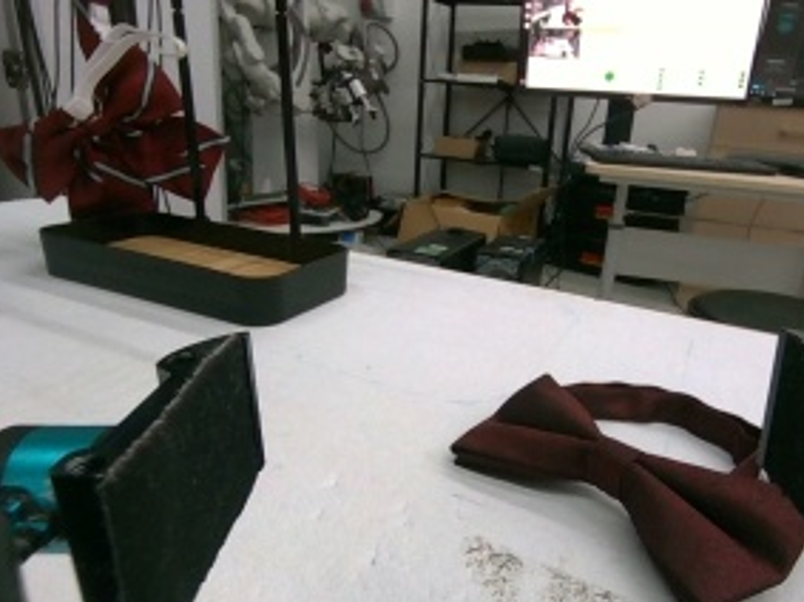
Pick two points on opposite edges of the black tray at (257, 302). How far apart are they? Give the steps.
Physical size ≈ 20.6 cm
Opposite edges: (39, 239), (341, 293)
Size in the image = √((341 − 39)² + (293 − 239)²) = 307 px
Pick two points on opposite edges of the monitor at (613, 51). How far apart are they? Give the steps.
Physical size ≈ 57.8 cm
Opposite edges: (524, 51), (754, 51)
Size in the image = 754 − 524 = 230 px
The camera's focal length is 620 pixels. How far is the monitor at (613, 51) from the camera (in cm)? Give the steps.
Depth = focal length × physical size / size in the image = 620 × 57.8 / 230 = 155.8 cm
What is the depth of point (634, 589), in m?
0.182
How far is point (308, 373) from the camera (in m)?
0.303
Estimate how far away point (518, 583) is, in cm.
18.1
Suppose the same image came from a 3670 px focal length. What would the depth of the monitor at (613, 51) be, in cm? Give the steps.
Depth = focal length × physical size / size in the image = 3670 × 57.8 / 230 = 922.3 cm
